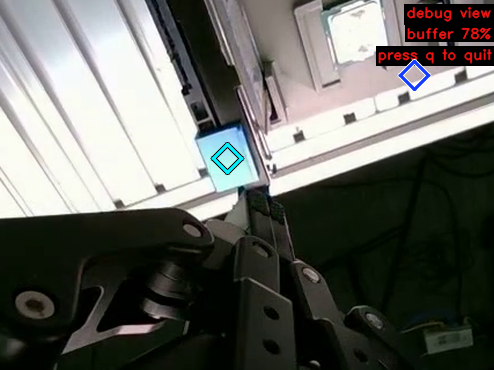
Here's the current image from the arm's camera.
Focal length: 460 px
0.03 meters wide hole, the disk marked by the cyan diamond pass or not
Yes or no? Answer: yes
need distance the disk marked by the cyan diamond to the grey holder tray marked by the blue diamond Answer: Roughly 0.194 meters in a straight line.
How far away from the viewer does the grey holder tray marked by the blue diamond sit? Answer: 0.314 meters, roughly.
